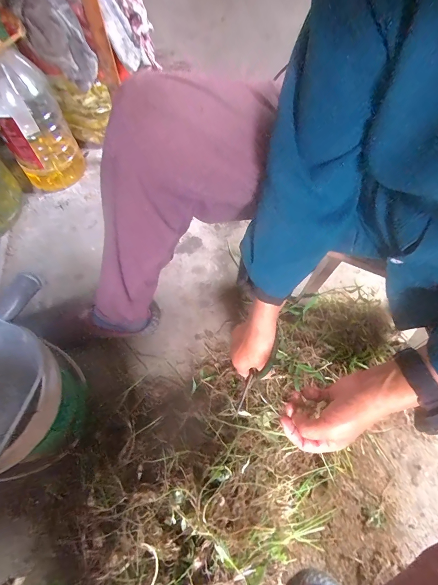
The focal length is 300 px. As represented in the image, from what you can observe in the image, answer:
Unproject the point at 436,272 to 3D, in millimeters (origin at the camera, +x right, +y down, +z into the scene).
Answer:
(232, -19, 332)

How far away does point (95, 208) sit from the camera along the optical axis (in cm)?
82.3

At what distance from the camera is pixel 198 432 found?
0.537 metres

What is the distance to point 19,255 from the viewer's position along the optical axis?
810 millimetres

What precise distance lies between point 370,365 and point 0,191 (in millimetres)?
940

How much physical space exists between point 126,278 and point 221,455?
1.123 feet

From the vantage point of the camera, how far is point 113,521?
0.457 metres

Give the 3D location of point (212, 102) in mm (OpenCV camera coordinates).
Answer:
(-8, -200, 336)

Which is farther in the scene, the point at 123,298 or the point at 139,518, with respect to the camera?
the point at 123,298

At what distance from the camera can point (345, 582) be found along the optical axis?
47.4 cm

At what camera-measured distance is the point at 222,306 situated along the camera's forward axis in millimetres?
707

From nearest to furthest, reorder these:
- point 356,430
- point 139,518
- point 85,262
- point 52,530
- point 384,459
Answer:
point 356,430
point 139,518
point 52,530
point 384,459
point 85,262

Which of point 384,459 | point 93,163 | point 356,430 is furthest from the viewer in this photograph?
point 93,163

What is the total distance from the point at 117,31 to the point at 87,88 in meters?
0.153

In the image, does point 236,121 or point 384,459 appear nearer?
point 236,121

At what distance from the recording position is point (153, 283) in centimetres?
57.3

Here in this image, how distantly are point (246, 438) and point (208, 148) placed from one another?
1.576 feet

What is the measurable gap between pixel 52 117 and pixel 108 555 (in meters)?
0.975

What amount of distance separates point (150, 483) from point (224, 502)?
0.124 meters

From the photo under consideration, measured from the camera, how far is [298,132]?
29.3cm

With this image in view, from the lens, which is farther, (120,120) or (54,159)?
(54,159)

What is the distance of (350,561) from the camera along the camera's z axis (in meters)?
0.488

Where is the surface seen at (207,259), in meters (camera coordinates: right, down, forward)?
(-0.030, -0.079, 0.769)
